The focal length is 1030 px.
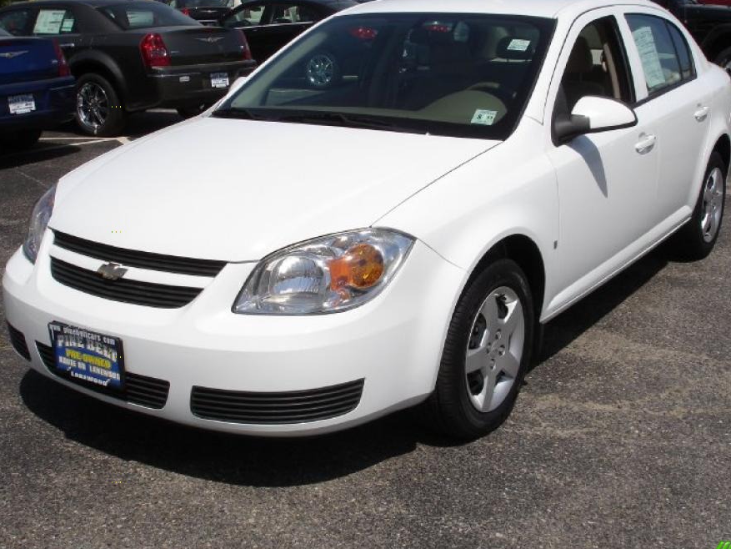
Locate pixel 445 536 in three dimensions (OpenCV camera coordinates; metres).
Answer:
(0.25, 0.81, 3.20)

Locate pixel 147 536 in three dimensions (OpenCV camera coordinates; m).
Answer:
(-0.67, 0.81, 3.21)

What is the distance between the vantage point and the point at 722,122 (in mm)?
6146

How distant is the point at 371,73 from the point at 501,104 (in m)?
0.73

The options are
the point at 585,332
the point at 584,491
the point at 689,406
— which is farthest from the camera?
the point at 585,332

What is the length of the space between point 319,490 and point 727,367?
83.3 inches

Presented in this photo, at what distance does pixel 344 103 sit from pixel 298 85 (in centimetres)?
37

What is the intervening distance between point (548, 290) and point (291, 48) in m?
1.90

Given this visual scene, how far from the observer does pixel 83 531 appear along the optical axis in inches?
127

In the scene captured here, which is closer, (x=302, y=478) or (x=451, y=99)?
(x=302, y=478)

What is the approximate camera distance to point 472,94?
14.2 feet

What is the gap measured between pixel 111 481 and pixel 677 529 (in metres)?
1.88

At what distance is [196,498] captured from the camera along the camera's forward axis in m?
3.43

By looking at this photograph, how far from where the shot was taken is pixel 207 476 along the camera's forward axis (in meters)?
3.59

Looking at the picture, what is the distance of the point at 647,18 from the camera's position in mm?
5452

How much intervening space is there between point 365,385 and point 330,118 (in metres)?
1.51

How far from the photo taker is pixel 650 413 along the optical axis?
411 cm

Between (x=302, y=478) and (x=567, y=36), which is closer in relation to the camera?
(x=302, y=478)

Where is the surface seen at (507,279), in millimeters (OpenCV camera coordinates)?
(518, 17, 3771)

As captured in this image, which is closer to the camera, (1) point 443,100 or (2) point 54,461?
(2) point 54,461

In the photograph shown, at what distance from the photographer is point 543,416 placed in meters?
4.07

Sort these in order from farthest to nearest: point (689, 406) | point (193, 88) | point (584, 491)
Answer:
point (193, 88), point (689, 406), point (584, 491)

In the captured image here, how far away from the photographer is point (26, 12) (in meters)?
12.0
